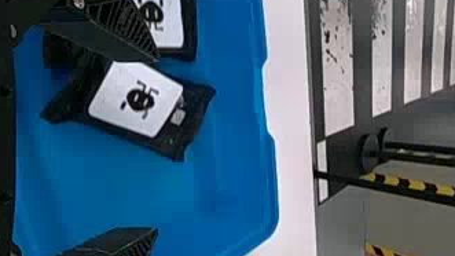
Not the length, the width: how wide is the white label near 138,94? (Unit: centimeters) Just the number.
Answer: 6.2
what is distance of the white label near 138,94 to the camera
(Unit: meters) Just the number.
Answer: 0.250
